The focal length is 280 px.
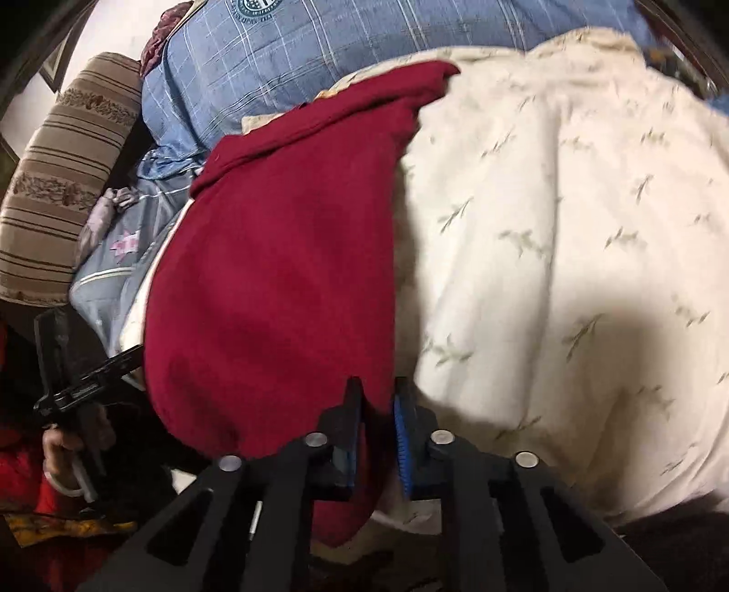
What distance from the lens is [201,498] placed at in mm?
51

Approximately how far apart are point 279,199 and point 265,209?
14mm

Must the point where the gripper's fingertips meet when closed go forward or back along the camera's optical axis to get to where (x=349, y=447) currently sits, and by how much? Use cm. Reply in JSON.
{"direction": "back", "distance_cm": 5.3}

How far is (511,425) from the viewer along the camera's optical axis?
0.094 metres

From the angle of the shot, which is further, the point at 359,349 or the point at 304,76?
the point at 304,76

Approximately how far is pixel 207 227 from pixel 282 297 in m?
0.159

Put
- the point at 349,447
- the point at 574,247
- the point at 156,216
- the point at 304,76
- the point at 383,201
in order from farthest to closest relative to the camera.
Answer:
the point at 156,216
the point at 304,76
the point at 383,201
the point at 574,247
the point at 349,447

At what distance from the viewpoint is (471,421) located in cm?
10.0

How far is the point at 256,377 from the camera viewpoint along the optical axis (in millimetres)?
138

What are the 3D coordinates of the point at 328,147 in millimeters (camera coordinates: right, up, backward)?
(-35, 141, -209)

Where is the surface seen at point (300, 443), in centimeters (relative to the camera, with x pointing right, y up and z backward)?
(-2.0, -3.9, -7.5)

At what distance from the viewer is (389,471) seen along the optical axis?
10.6cm

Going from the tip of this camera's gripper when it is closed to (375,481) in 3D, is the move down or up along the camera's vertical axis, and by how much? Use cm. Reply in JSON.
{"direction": "down", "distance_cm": 3.4}

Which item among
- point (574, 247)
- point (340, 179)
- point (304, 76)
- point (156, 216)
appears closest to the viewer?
point (574, 247)

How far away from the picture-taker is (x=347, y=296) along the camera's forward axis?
0.433 feet

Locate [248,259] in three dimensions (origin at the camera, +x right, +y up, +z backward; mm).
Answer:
(-83, 36, -178)

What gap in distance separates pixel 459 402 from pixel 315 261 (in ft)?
0.335

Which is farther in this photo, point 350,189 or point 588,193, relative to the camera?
point 350,189

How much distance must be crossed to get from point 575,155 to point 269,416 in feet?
0.746

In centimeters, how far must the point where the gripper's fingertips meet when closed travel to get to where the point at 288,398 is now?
4.1

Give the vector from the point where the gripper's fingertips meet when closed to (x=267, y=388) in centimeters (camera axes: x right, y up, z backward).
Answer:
(-5.4, -0.3, -0.5)

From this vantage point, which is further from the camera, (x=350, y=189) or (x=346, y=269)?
(x=350, y=189)

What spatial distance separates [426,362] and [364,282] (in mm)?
46

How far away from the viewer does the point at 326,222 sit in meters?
0.159

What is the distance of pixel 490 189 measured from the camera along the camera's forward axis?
0.123 m

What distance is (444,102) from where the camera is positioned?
18.1 centimetres

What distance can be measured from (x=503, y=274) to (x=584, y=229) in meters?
0.054
